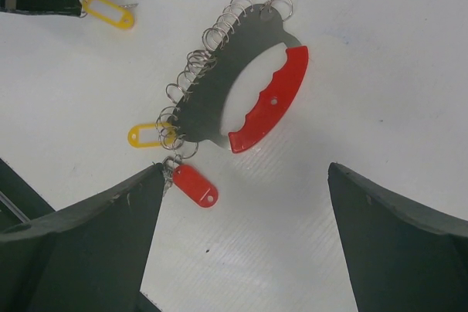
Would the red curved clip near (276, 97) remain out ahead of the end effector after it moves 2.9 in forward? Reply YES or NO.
YES
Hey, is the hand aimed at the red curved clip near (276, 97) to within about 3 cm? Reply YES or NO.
NO
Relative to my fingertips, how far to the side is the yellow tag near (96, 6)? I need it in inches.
left 6.2 in
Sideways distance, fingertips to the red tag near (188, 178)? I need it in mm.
left 54 mm
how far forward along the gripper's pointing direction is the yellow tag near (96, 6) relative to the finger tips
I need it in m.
0.221 m
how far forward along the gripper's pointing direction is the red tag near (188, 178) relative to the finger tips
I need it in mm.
65 mm
